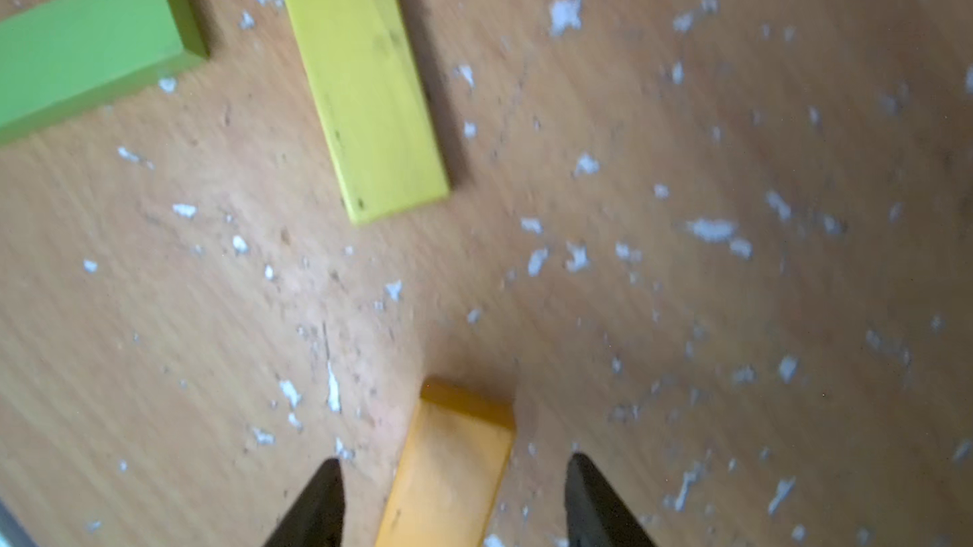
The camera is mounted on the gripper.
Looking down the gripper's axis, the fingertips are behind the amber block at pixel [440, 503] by 0.7 in.
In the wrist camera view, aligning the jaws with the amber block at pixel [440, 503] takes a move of 0.0 in to the left and 1.3 in down.
